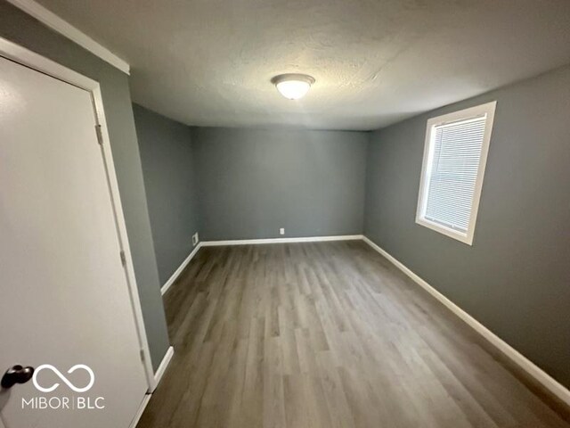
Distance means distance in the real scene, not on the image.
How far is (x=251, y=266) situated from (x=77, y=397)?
273 cm

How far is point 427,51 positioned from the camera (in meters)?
1.26

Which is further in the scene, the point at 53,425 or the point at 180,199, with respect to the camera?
the point at 180,199

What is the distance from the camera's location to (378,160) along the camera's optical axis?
4.23 meters

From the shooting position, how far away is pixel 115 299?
4.39 feet

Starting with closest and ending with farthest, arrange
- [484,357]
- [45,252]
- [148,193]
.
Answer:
[45,252], [484,357], [148,193]

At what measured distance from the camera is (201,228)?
458 centimetres

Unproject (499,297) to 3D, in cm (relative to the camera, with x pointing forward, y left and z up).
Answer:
(204, -193, -75)

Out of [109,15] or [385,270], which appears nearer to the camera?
[109,15]

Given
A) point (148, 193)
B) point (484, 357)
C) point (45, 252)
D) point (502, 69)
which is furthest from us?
point (148, 193)

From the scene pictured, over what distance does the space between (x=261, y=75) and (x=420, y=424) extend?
8.45 ft

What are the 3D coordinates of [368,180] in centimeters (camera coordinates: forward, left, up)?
(466, -172, 69)

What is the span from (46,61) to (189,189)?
3.16 metres

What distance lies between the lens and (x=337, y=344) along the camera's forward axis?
2119 millimetres

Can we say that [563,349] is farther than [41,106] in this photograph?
Yes

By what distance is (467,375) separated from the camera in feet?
5.87

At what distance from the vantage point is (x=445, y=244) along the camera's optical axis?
2664mm

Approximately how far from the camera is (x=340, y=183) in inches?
185

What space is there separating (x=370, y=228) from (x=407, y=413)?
11.1ft

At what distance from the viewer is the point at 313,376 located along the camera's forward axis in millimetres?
1795

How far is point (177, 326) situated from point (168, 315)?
0.27 m

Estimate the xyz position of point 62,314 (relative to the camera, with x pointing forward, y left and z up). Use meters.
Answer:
(0.99, 0.97, -0.44)

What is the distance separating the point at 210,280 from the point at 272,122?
2.61 m
